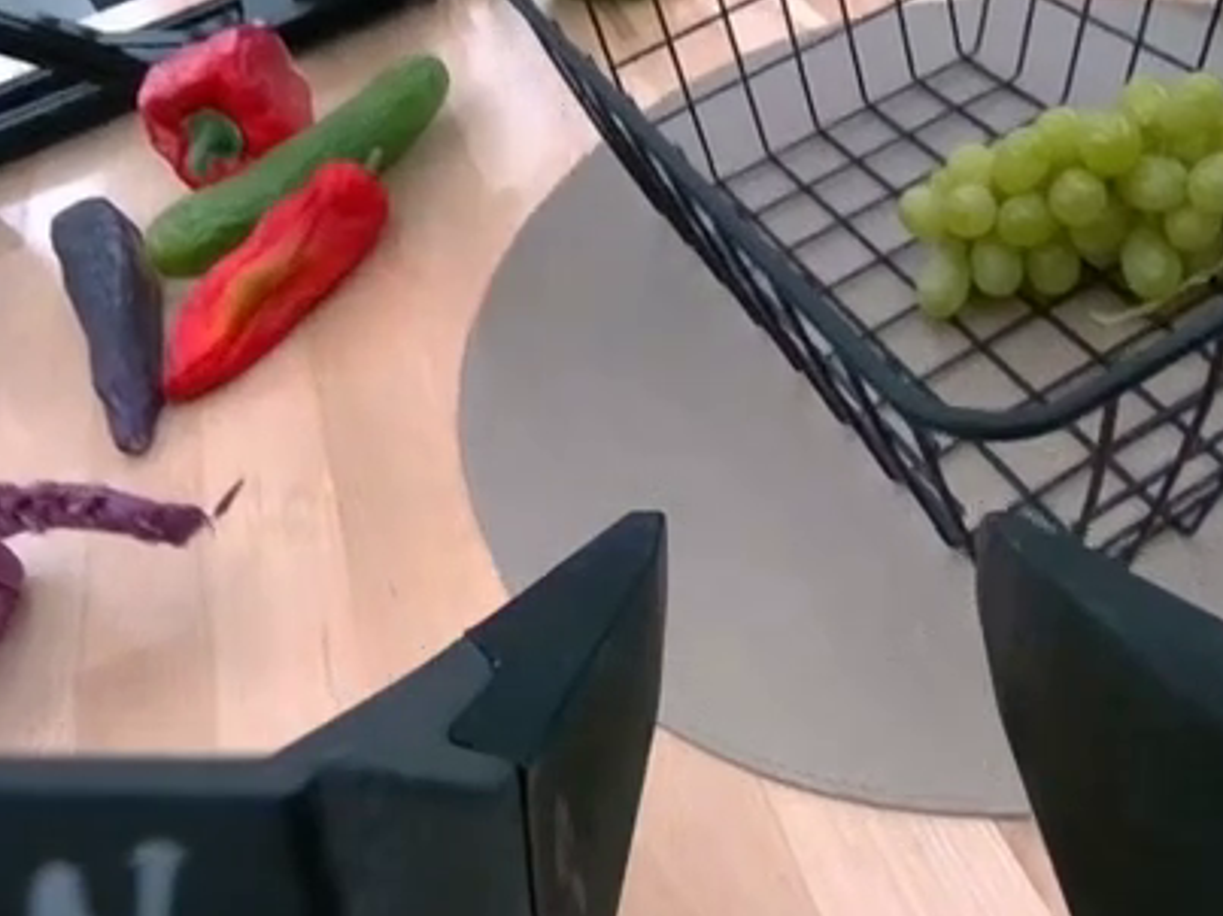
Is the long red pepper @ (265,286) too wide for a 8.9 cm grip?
No
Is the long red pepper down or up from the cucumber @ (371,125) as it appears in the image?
Down
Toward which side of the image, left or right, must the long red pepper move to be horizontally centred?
Right
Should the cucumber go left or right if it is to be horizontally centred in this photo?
Right
